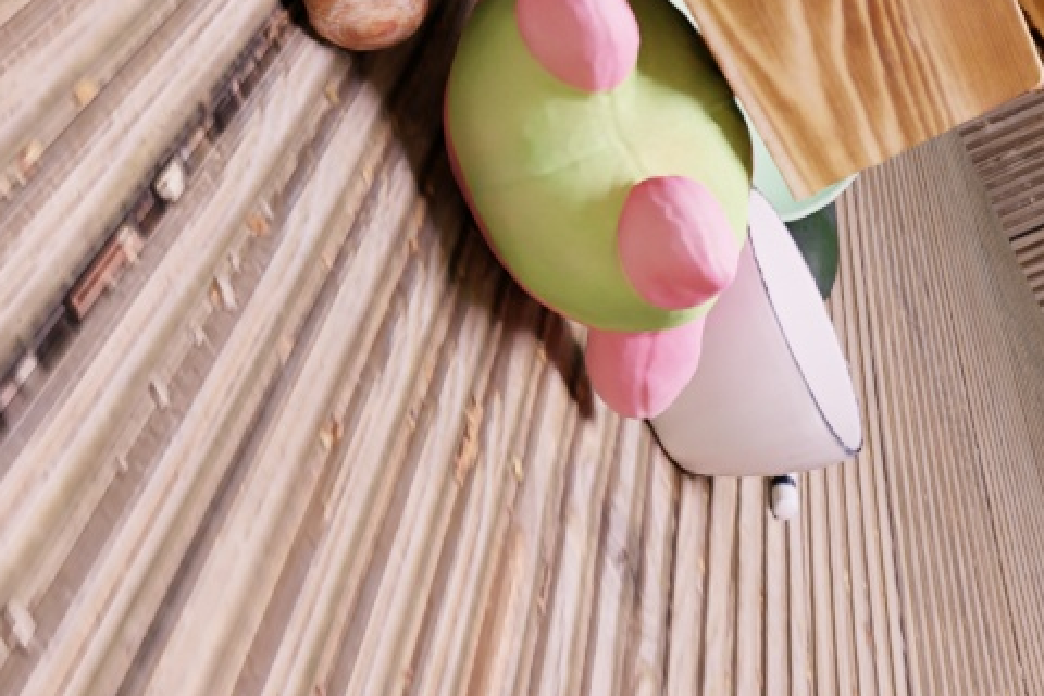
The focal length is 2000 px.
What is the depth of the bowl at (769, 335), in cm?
78.6
